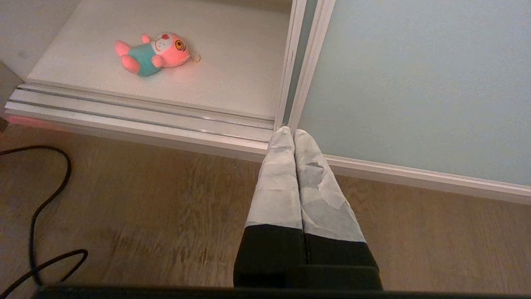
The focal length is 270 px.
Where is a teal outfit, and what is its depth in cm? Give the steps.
Pixel: (142, 53)
Edges: (137, 46), (151, 74)
Span in the image = √((151 − 137)² + (74 − 46)²) = 31 px
Actual span ≈ 7.9 cm
Depth = focal length × actual span ÷ span in the image = 270 × 7.9 ÷ 31 = 68.8 cm
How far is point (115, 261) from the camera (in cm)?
62.0
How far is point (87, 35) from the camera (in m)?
0.804
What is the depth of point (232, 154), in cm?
74.0
